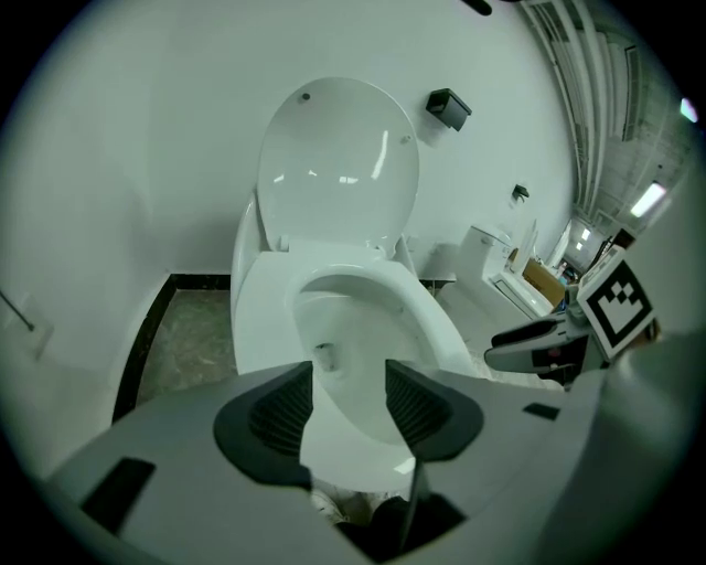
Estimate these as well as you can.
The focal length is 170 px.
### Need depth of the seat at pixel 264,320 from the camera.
19.7 centimeters.

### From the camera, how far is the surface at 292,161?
Around 26.6 centimeters.

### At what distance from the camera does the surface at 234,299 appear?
Somewhere near 20.9 centimeters.

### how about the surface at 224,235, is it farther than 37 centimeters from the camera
yes

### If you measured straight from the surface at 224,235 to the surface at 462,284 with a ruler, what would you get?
It's about 123.5 centimeters.

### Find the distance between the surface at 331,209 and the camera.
About 34.2 centimeters from the camera.

